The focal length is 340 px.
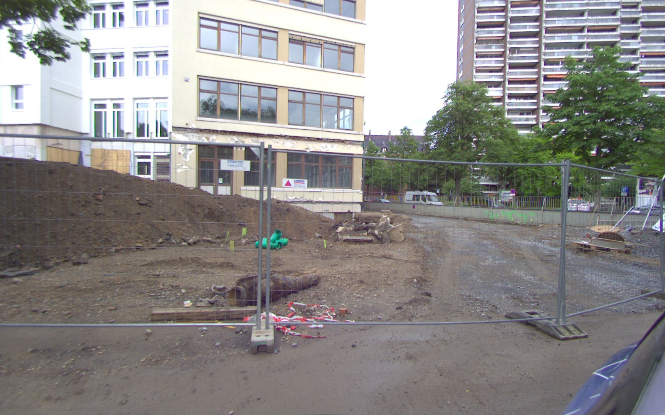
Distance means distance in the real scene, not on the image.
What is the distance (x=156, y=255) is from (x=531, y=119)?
71430mm

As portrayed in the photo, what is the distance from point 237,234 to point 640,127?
22.9 m

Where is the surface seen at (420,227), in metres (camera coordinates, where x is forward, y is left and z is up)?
(19.07, -5.16, -1.30)

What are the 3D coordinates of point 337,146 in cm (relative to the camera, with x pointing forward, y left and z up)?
(2515, -67, 403)

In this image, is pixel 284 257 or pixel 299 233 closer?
pixel 284 257

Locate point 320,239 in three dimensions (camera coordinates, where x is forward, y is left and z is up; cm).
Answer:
(1266, 27, -126)

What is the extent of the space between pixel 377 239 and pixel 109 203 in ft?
26.3

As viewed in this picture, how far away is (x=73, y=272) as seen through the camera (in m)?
6.06

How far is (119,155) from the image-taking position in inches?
1096

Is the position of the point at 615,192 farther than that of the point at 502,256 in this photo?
Yes

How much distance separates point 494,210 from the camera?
2523 centimetres

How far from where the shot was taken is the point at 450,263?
8.77 meters

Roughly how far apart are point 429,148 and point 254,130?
22026 mm

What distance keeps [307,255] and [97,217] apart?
5455 mm

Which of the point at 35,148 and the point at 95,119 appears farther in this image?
the point at 95,119

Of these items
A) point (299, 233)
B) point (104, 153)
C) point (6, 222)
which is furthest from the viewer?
point (104, 153)

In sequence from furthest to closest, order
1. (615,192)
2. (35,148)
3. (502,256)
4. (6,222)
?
(615,192), (35,148), (502,256), (6,222)

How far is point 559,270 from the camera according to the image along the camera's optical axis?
805cm

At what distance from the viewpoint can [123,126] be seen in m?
27.4

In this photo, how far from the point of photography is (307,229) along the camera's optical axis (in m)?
13.3

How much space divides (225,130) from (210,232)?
1227 centimetres

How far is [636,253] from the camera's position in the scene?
10.1m

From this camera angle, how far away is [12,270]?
6188mm
